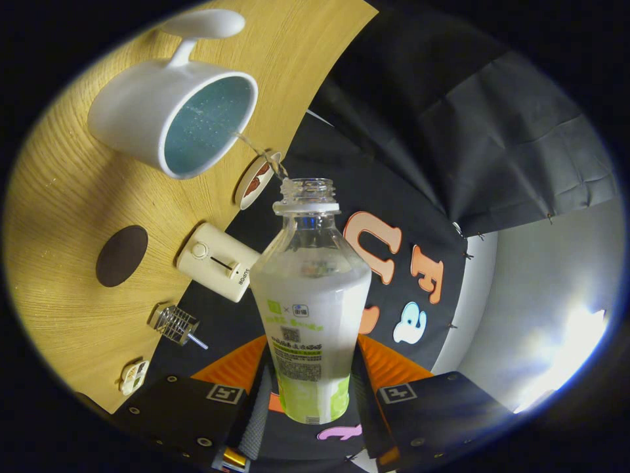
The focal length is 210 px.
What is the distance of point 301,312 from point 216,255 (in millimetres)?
329

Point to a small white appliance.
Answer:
(218,261)

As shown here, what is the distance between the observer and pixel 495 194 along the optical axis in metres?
0.984

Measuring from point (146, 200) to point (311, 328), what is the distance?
0.656 feet

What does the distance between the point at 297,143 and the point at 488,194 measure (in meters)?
1.189

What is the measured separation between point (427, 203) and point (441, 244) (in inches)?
12.34

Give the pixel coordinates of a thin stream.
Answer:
(268, 156)

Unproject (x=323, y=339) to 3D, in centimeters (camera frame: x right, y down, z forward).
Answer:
(0.4, 5.3, 8.7)

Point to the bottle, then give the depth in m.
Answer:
[309,309], 0.081 m

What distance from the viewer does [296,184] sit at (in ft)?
0.303

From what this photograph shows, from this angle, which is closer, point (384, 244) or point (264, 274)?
point (264, 274)

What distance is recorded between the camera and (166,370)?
0.425 metres

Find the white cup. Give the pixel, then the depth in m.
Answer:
(174,115), 0.049 m

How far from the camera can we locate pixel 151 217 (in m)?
0.187

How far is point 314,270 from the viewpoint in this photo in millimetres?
84

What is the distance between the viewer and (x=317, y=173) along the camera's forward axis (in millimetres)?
879

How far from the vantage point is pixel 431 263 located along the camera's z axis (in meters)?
1.075

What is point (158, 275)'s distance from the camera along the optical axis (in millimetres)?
290

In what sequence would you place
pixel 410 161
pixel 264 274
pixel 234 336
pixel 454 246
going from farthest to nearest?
pixel 454 246
pixel 410 161
pixel 234 336
pixel 264 274

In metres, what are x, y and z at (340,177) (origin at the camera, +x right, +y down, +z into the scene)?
(0.112, -0.300, 0.922)

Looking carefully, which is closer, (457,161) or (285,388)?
(285,388)
